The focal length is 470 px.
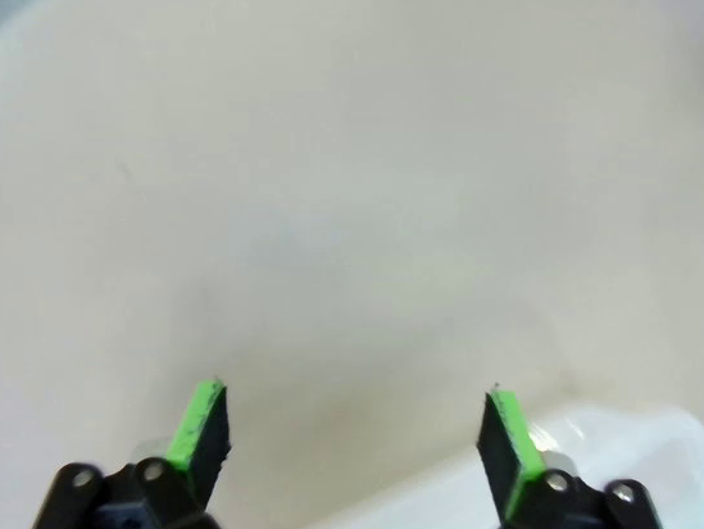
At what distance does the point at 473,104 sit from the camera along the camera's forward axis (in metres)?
0.264

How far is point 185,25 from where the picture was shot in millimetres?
255

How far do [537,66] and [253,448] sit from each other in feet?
0.977

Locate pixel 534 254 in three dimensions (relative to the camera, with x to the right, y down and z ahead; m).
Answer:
(0.110, -0.006, 0.267)

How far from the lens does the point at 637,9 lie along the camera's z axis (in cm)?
27.1

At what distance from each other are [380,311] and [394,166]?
8.3 cm

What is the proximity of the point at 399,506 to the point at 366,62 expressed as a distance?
0.896ft

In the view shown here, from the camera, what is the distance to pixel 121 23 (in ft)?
0.828

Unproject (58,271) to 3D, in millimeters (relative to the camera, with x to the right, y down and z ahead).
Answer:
(-183, 3, 250)

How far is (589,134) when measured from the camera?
10.56 inches

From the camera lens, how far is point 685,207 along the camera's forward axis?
0.274 metres

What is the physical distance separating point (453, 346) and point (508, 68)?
0.575 feet

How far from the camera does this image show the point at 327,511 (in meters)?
0.262

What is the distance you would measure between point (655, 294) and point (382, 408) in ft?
0.666

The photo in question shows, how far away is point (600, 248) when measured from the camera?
0.885 ft

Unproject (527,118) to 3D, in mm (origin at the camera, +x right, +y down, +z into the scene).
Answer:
(109, -91, 266)

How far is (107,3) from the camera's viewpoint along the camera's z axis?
252 millimetres

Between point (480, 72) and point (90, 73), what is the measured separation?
0.248 m
